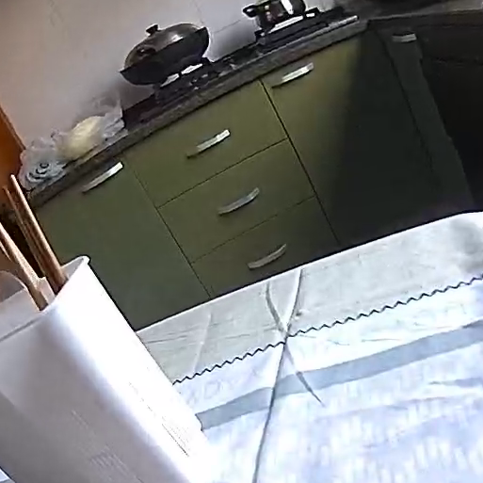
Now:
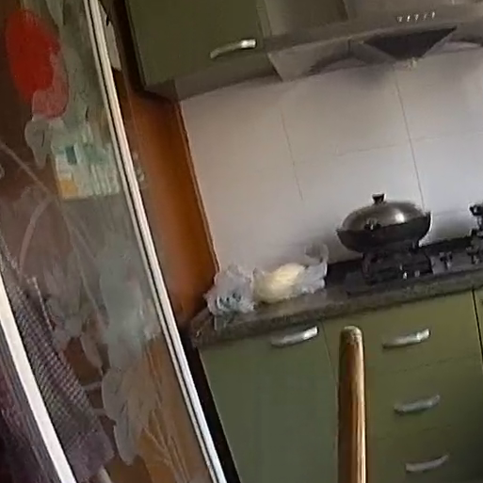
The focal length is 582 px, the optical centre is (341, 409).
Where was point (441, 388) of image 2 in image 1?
[257, 180]
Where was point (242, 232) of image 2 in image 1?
[38, 109]
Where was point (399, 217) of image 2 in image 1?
[175, 37]
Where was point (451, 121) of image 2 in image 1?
out of view
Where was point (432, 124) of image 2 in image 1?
out of view
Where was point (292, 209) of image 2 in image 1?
[79, 71]
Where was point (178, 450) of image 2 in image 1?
hidden
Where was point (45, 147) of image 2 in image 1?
out of view
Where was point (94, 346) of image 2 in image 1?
out of view
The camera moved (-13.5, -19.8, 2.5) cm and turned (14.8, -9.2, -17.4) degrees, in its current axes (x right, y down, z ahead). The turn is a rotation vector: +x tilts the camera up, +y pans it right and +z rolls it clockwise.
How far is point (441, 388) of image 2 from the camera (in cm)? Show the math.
Match in image 1: (257, 180)
Lens distortion: too large to triangulate
Depth by eye ≈ 182.3 cm
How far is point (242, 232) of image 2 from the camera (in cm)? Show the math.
Match in image 1: (38, 109)
Lens distortion: too large to triangulate
Depth by eye ≈ 216.7 cm
